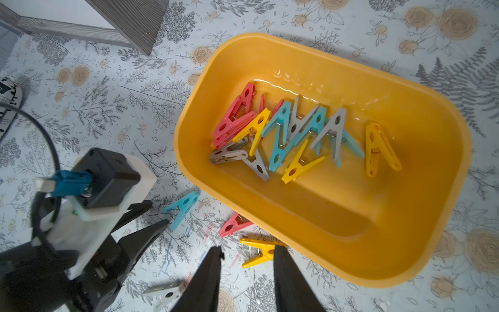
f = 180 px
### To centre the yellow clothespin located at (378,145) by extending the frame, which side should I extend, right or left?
right

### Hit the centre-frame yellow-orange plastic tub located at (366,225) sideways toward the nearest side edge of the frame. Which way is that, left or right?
right

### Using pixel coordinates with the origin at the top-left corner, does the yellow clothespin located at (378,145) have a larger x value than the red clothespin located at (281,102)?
yes

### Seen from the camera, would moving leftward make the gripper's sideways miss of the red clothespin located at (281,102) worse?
yes

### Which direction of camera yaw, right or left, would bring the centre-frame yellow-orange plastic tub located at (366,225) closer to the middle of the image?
right

